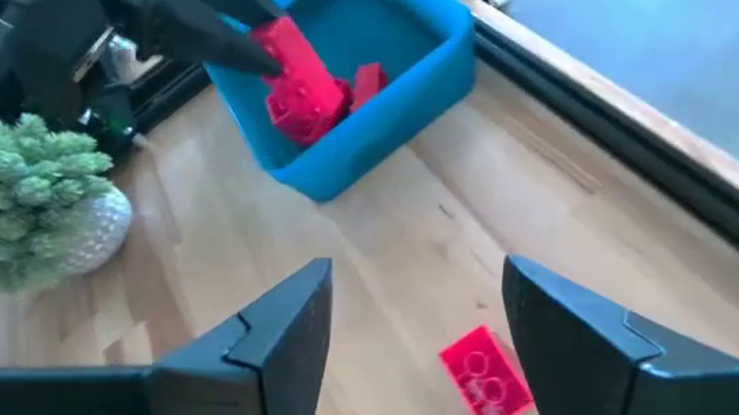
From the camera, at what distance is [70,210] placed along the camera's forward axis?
358 millimetres

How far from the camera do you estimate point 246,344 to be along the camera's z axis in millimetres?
65

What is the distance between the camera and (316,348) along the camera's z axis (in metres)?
0.088

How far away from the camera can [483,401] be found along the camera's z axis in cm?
23.6

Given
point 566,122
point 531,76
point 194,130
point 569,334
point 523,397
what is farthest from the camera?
point 194,130

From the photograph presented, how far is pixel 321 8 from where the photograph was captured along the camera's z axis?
0.475 metres

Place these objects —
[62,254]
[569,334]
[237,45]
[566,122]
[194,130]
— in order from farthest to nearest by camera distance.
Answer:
[194,130]
[62,254]
[566,122]
[237,45]
[569,334]

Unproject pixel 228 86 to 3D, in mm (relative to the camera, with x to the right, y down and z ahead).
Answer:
(-124, -106, 389)

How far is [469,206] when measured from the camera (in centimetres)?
30.9

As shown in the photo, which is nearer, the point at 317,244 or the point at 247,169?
the point at 317,244

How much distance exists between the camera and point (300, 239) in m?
0.352

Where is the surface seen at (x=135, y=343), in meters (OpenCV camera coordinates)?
(-0.193, 0.112, 0.370)

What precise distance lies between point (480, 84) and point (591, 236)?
0.151 meters

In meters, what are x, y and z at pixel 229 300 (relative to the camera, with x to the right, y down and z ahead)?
(-0.110, 0.073, 0.352)

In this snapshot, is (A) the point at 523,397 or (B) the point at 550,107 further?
(B) the point at 550,107

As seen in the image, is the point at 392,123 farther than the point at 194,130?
No

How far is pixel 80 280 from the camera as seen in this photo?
43.2cm

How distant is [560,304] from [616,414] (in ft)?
0.064

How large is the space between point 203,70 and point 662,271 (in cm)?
46.4

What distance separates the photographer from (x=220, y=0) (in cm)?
26.7

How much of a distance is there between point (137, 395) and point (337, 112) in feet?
1.055

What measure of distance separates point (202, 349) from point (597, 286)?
249 millimetres

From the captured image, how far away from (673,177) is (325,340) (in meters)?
0.257
